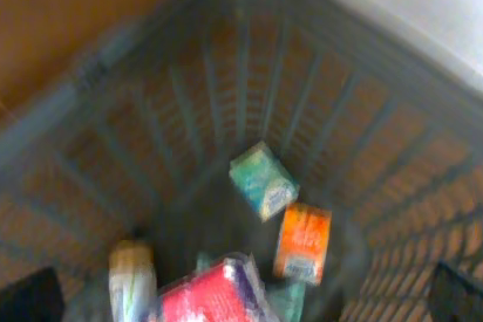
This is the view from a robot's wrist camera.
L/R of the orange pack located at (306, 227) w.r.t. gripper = right
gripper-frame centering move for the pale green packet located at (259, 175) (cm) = 1.3 to the right, 15.3 down
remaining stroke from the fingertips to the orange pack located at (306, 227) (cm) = 28.4
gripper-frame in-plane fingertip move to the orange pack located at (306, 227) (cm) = 6.7 to the right, 19.9 down
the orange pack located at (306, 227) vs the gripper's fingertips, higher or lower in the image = higher
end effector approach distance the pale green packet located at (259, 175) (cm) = 32.5
